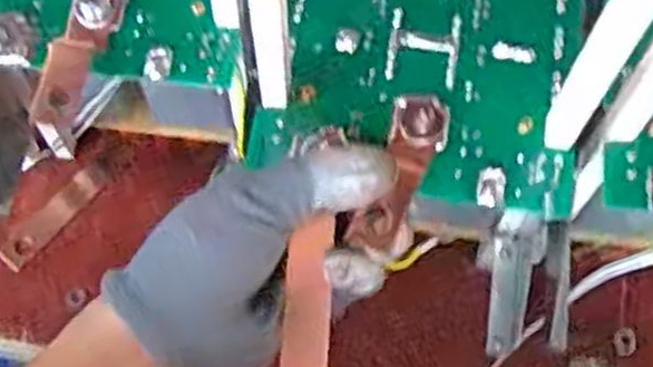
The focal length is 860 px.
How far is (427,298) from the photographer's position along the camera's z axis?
0.480m

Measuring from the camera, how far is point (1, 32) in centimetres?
36.1

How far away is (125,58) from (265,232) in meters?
0.104

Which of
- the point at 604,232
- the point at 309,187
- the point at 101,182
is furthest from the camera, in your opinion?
the point at 101,182

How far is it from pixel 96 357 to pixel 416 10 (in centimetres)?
19.6

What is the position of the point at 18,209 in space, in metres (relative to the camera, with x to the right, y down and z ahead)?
(-0.185, 0.015, 0.513)

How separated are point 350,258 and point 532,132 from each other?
0.306ft

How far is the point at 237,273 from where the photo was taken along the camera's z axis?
319 mm

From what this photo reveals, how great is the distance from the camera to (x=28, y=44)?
363 mm

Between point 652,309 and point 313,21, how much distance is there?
260 millimetres

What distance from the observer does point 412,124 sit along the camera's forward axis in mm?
347

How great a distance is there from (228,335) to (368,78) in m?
0.121

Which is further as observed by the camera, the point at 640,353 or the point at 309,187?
the point at 640,353

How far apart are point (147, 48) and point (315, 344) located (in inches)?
5.70

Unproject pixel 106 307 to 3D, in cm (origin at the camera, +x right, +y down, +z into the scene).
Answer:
(-8.2, 4.6, 31.7)

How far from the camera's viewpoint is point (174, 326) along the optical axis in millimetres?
318

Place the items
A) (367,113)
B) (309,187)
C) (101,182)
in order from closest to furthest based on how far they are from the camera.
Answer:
(309,187)
(367,113)
(101,182)

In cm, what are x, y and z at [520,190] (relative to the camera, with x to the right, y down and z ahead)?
(7.7, 0.3, 34.2)

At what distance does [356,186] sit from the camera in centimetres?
31.5

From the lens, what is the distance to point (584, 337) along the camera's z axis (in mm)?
475

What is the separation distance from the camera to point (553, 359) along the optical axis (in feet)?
1.544

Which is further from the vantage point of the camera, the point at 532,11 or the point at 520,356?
the point at 520,356

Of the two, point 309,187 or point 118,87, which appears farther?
point 118,87
